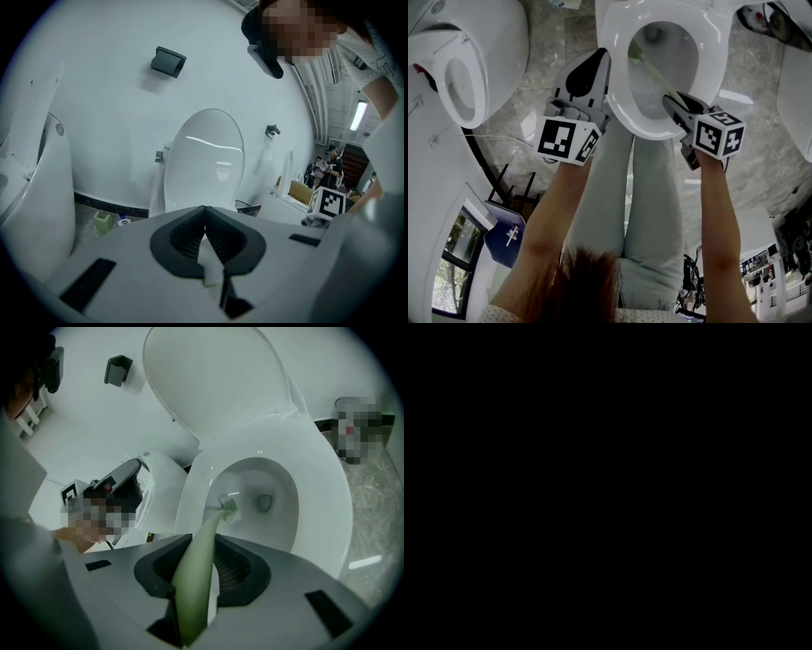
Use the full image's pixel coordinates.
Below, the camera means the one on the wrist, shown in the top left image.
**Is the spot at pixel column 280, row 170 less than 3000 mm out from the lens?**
Yes

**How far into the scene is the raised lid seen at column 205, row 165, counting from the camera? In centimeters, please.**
35.7

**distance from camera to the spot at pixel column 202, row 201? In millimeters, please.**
364

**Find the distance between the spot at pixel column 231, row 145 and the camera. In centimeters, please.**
41.0

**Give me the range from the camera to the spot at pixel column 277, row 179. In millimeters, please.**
1350

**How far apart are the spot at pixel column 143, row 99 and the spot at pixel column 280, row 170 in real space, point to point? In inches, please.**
75.6

